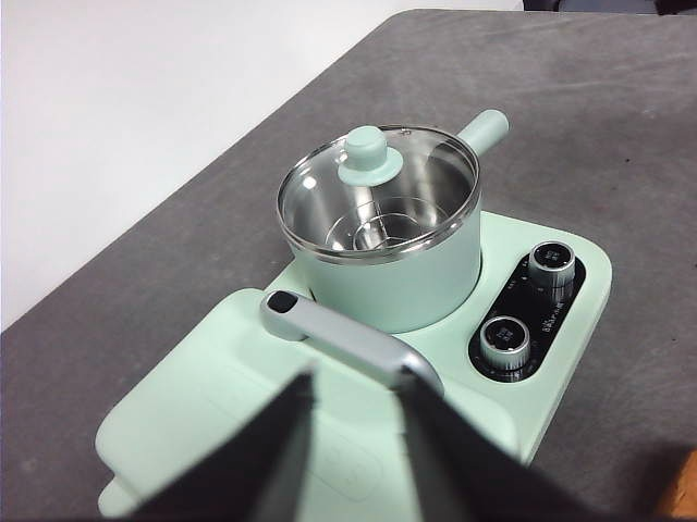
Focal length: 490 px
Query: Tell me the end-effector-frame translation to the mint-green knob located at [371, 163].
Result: Right: 1.0 cm, up: 1.3 cm, forward: 24.9 cm
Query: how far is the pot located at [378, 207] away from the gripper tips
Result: ~33.0 cm
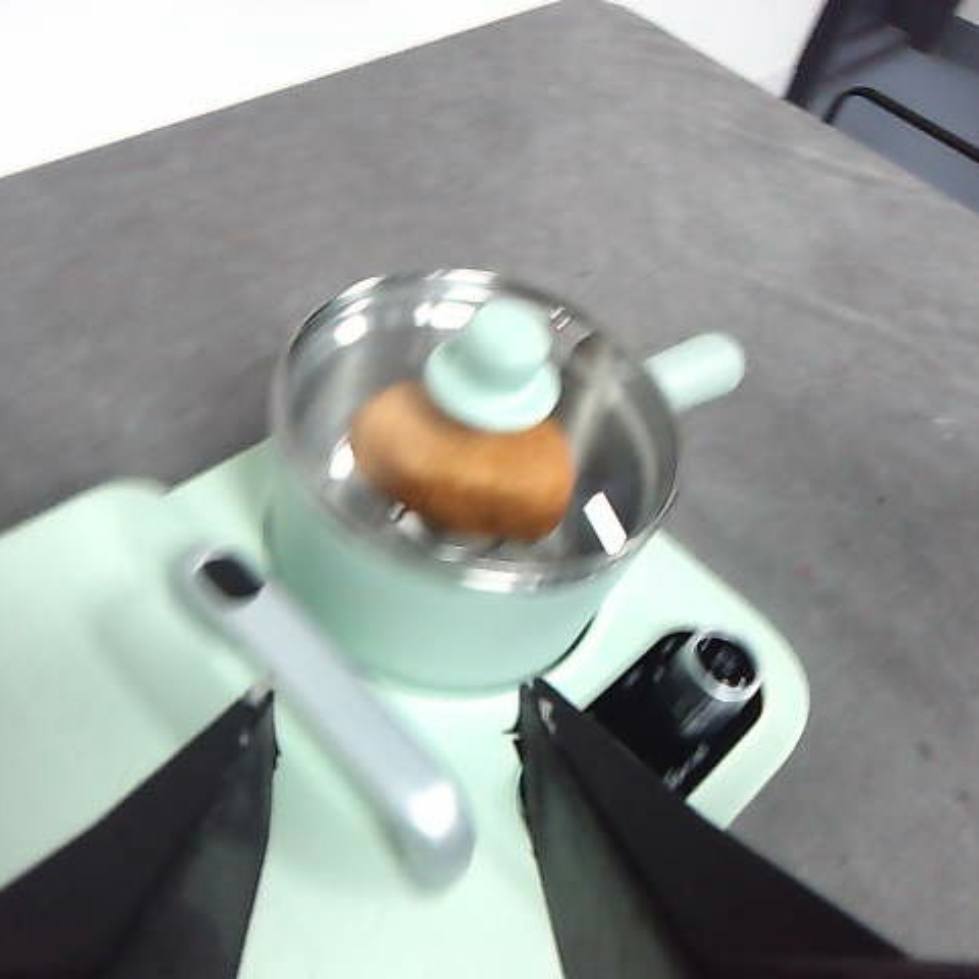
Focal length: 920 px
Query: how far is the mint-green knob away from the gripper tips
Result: ~21.5 cm
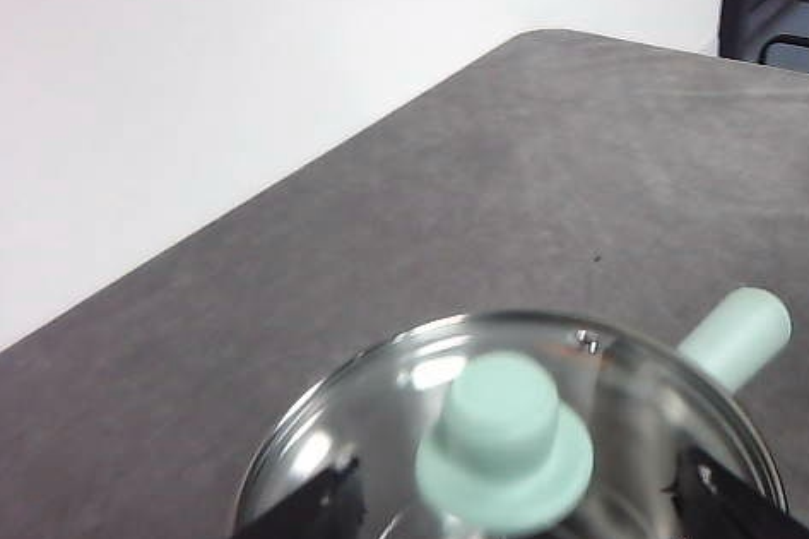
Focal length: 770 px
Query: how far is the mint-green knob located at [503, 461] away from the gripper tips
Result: ~7.9 cm
